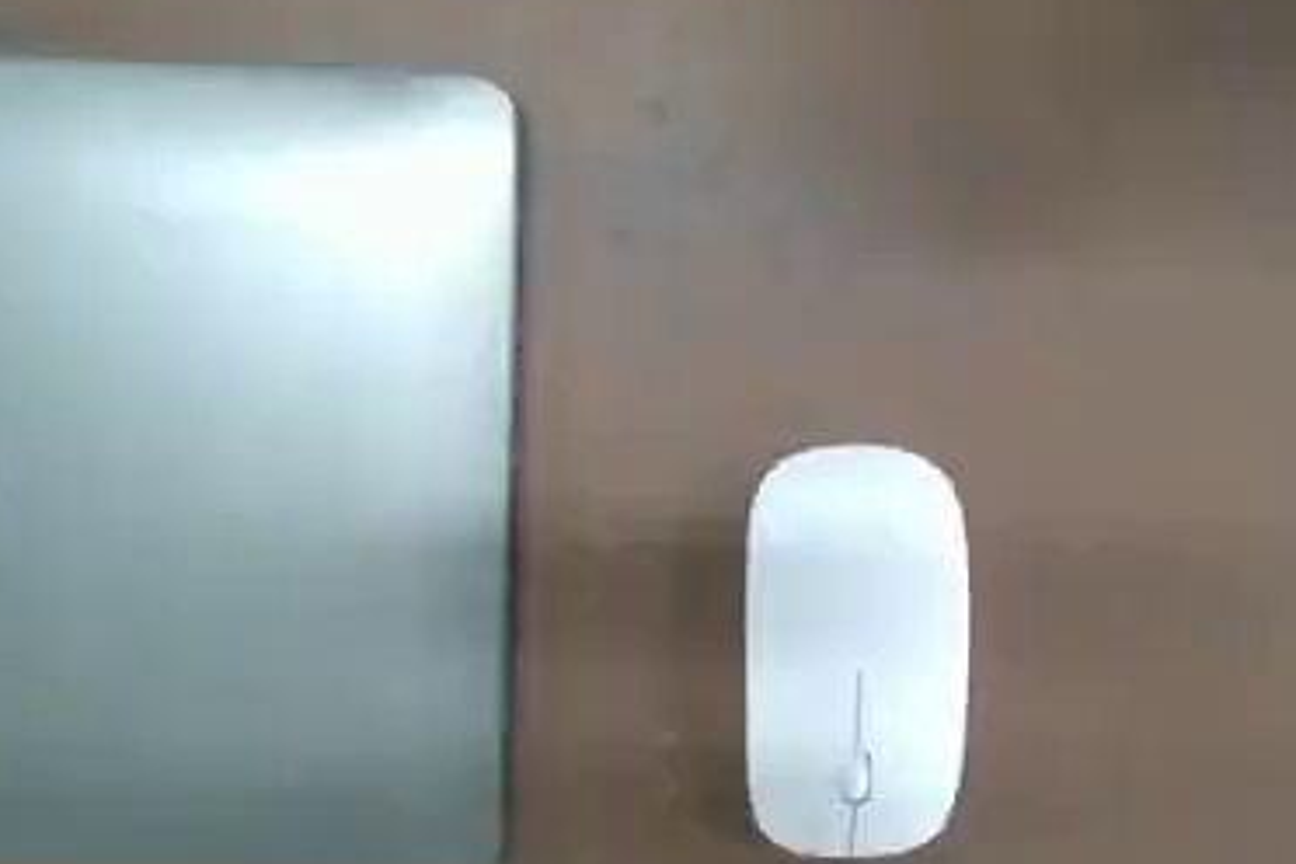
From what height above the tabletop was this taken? ~360 millimetres
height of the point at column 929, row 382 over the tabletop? ~0 millimetres
